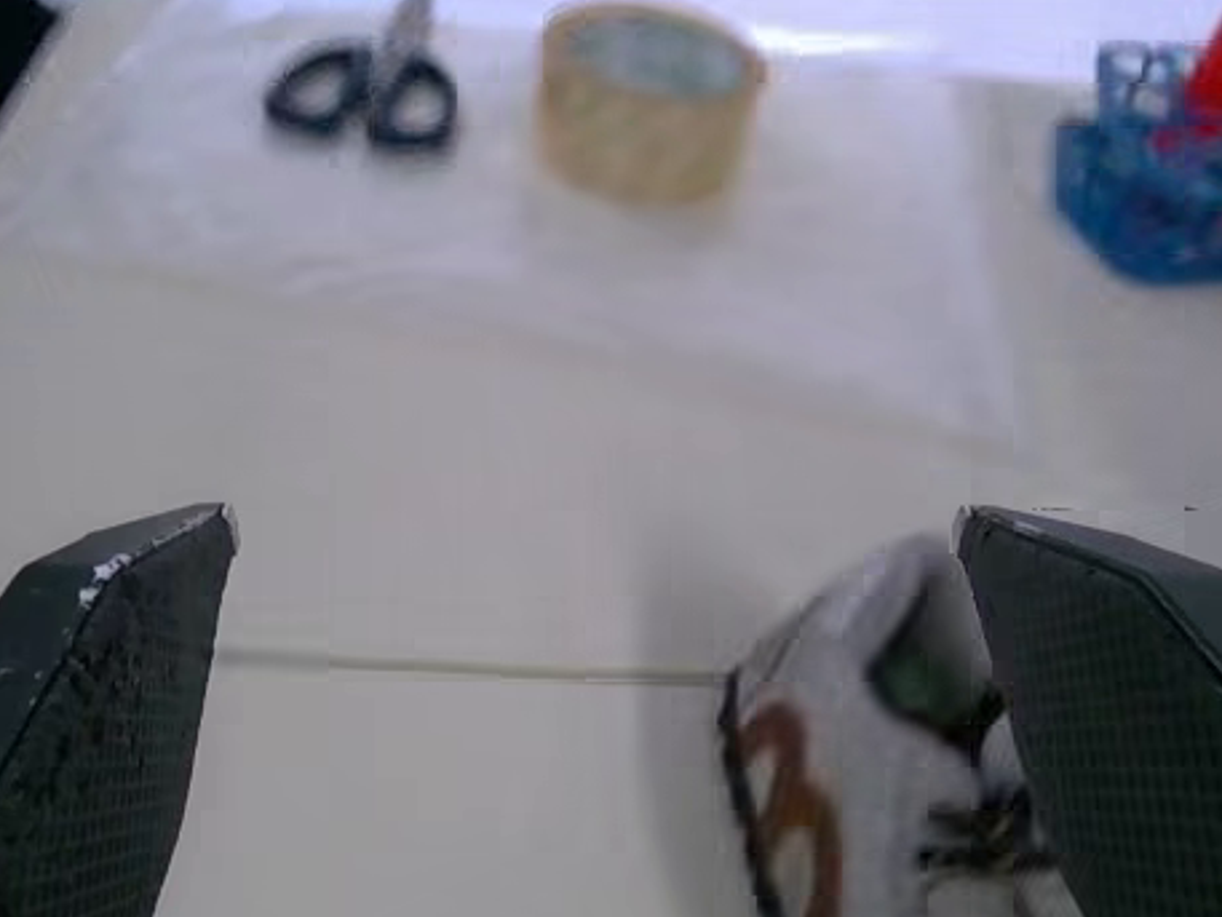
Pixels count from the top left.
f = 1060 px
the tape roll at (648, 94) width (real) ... 86 millimeters
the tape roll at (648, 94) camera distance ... 403 millimeters
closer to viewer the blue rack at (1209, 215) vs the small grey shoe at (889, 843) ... the small grey shoe
